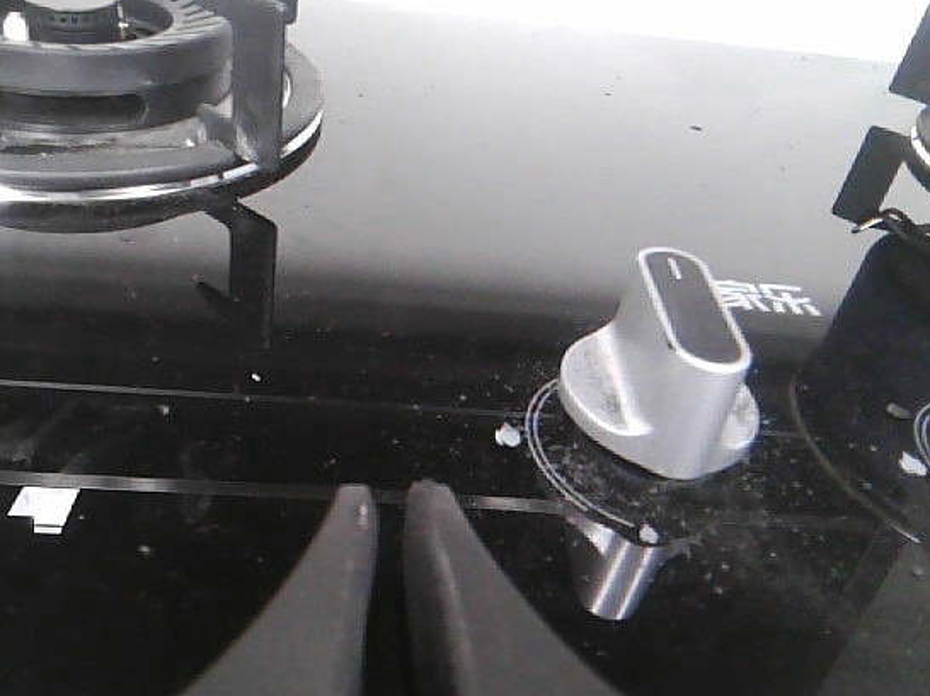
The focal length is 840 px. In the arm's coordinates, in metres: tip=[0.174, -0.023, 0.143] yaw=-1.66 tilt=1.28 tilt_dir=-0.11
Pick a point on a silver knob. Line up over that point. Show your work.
Silver knob: at (654, 385)
Spot straight below the gripper: (367, 689)
Gap right in the image ≈ 0.053 m
Gap up in the image ≈ 0.053 m
Image right, in the arm's axes = (cos(yaw), sin(yaw)) = (cos(-1.66), sin(-1.66)) = (-0.089, -0.996)
Image up, in the arm's axes = (-sin(yaw), cos(yaw)) = (0.996, -0.089)
Move = gap right × image right + gap up × image up = 0.053 × (-0.089, -0.996) + 0.053 × (0.996, -0.089) = (0.048, -0.058) m
Target = tip + move = (0.174, -0.023) + (0.048, -0.058) = (0.222, -0.081) m
Distance to move = √(0.048² + (-0.058)²) = 0.075 m
Already lined up (within 0.02 m)? 0.075 ≥ 0.02, so no
